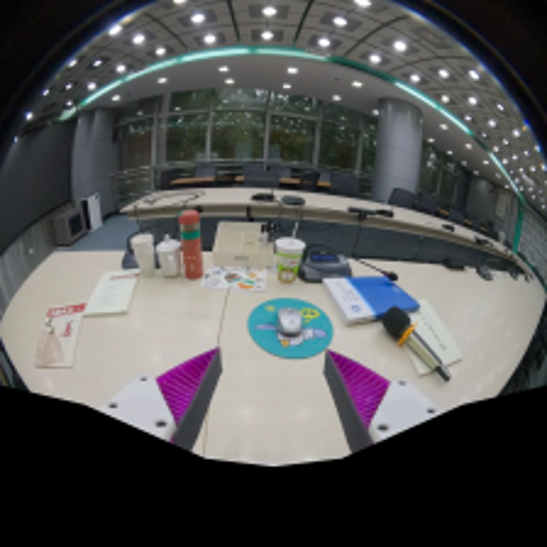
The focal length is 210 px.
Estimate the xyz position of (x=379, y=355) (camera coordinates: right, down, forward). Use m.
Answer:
(0.262, 0.204, 0.455)

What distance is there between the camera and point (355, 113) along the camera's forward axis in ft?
13.253

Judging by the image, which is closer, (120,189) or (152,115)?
(152,115)

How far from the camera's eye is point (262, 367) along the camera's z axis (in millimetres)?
422

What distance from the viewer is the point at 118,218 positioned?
3.808 meters

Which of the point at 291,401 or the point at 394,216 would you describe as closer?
the point at 291,401

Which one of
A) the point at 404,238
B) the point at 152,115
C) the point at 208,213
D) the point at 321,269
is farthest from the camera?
the point at 152,115

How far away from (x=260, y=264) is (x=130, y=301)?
47.3 cm

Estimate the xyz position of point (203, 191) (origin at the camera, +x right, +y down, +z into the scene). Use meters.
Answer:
(-0.786, -0.911, 2.192)

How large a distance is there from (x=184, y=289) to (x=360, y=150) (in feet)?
18.748

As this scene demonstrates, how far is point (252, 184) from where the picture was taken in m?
2.943

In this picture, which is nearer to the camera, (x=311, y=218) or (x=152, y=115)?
(x=311, y=218)

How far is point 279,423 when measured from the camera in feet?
1.016

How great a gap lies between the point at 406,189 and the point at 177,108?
5.504m

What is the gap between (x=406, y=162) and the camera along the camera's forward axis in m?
3.042

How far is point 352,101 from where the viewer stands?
11.388 ft

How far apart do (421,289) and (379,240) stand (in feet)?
8.986

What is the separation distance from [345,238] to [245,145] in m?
3.424

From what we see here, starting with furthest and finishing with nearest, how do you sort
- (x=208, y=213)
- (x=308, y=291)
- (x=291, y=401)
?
(x=208, y=213)
(x=308, y=291)
(x=291, y=401)

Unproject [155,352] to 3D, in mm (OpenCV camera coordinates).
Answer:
(-273, 184, 411)

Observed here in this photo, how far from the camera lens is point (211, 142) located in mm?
4315

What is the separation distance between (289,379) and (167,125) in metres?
5.834

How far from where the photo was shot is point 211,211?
5.708 feet
